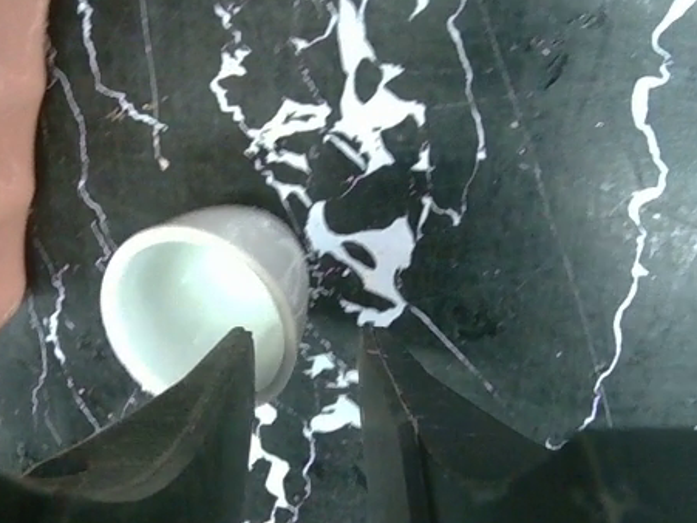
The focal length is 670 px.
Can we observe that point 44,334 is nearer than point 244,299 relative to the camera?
No

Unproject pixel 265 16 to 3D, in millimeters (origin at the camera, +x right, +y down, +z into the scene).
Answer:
(-19, -56, 152)

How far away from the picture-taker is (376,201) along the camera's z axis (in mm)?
163

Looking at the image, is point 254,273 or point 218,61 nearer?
point 254,273

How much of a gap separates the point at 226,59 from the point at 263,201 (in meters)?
0.04

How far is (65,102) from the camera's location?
17.2 cm

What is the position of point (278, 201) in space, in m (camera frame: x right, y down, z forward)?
(-0.018, -0.015, 0.169)

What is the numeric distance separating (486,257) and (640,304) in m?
0.04

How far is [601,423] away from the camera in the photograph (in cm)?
17.2

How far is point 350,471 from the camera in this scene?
197mm

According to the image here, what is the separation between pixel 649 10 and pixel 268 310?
0.329 ft

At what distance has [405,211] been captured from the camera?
0.16m

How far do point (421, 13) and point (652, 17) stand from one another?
0.152ft

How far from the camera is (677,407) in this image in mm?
166

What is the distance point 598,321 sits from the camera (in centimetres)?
16.2

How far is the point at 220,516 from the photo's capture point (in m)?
0.10

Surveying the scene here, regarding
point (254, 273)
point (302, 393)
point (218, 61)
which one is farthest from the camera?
point (302, 393)
